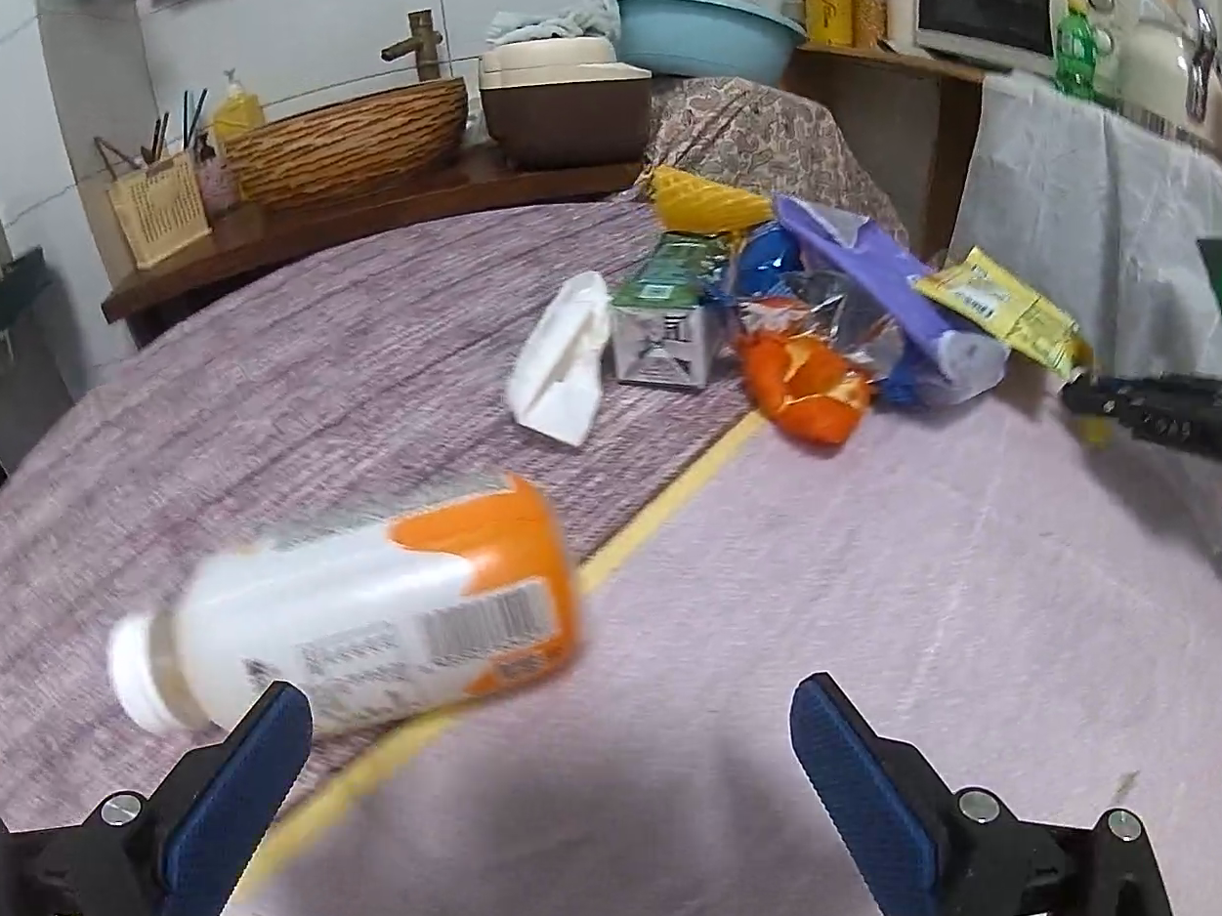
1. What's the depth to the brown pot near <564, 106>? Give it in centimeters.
around 65.1 cm
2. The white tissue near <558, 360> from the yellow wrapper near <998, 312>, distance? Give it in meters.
around 0.244 m
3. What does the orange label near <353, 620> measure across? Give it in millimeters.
around 59 mm
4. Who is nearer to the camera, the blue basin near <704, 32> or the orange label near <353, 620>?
the orange label
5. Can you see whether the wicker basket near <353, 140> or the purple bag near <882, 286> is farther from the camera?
the wicker basket
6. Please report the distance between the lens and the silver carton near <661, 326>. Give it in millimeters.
around 267 mm
